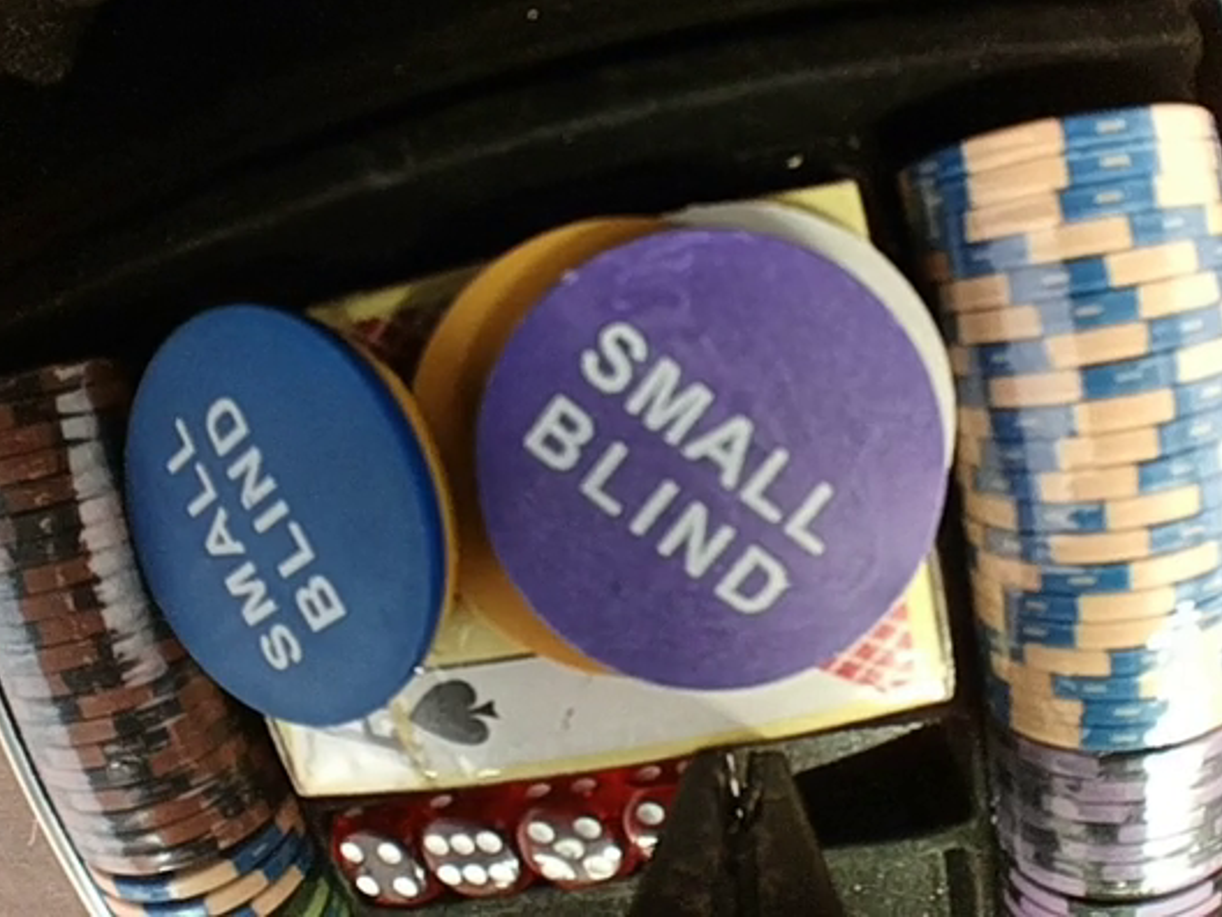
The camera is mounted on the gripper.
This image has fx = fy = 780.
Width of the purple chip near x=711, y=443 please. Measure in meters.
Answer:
The purple chip near x=711, y=443 is approximately 0.046 meters in width.
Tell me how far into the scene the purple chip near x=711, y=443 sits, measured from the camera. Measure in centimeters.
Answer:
Measured from the camera, the purple chip near x=711, y=443 is 7.4 centimeters away.
